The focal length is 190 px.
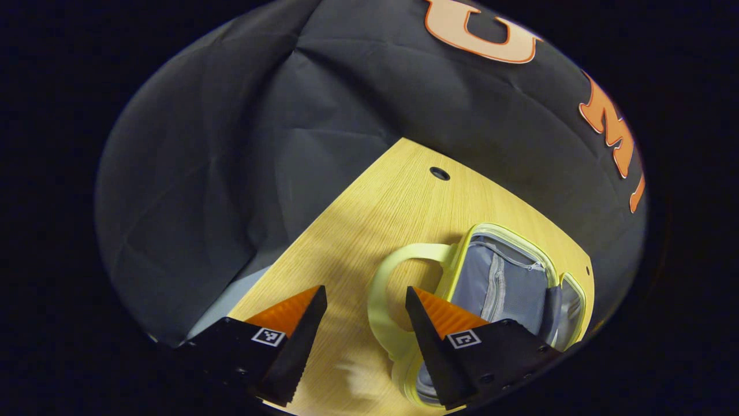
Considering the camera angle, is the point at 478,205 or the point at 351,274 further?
the point at 478,205

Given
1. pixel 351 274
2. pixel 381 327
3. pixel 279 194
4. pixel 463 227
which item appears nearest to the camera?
pixel 381 327

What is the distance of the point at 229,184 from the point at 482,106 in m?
0.79

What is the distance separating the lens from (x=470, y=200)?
1.309 feet

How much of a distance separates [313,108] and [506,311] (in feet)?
2.27

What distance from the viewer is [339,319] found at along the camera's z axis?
16.2 centimetres

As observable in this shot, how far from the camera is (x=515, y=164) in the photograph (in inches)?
16.50

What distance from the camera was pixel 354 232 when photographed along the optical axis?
25.7 cm

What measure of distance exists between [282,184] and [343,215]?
0.45m

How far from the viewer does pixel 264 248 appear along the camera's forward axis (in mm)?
791

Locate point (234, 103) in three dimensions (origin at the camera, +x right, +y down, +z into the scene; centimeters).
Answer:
(-35.0, -32.2, 29.8)

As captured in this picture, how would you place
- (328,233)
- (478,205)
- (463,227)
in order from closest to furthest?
(328,233)
(463,227)
(478,205)

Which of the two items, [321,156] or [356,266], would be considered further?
[321,156]

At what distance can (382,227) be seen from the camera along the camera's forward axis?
27.6 cm

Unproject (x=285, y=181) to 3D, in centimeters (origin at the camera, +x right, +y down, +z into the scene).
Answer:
(-29.7, -12.6, 60.4)

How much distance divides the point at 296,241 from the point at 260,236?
2.160ft

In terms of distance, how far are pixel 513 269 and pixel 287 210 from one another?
0.74 metres

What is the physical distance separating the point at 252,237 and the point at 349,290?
730mm

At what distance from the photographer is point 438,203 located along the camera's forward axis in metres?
0.36

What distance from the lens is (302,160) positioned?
57.0 centimetres

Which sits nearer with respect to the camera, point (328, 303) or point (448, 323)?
point (448, 323)

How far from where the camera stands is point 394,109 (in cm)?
46.5

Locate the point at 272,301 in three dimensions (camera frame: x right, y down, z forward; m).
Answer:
(-0.103, 0.109, 0.157)
